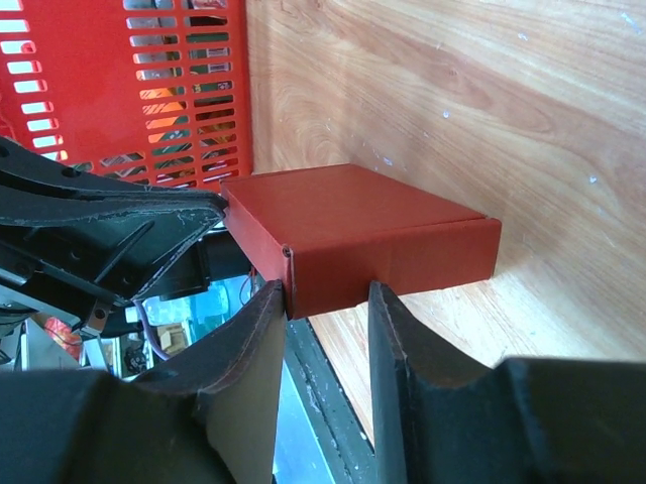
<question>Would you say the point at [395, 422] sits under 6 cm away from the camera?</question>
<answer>no</answer>
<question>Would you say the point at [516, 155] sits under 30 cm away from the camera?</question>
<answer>yes</answer>
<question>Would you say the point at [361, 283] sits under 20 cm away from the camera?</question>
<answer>yes</answer>
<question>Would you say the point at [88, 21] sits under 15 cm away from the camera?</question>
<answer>no</answer>
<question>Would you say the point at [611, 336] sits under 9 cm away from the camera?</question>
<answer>no</answer>
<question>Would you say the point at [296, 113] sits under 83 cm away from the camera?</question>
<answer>yes</answer>
